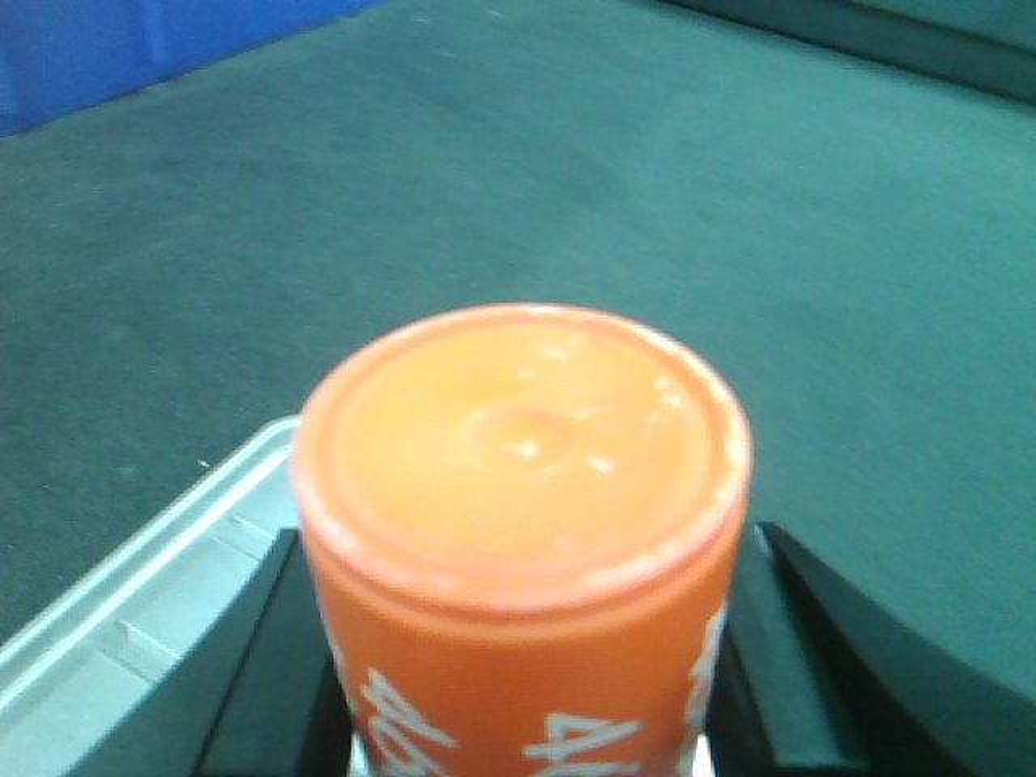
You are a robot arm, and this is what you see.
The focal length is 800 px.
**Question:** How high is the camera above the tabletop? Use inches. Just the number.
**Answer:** 8.1

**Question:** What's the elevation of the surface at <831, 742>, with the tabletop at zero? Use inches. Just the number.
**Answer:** 5.3

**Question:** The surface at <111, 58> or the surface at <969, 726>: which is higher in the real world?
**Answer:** surface at <969, 726>

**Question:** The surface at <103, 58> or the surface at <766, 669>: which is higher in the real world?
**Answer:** surface at <766, 669>

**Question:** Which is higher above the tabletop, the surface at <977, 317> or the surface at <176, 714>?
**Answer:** surface at <176, 714>

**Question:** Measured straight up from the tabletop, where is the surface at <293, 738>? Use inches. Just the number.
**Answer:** 5.2

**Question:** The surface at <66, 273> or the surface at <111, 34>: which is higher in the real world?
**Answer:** surface at <111, 34>

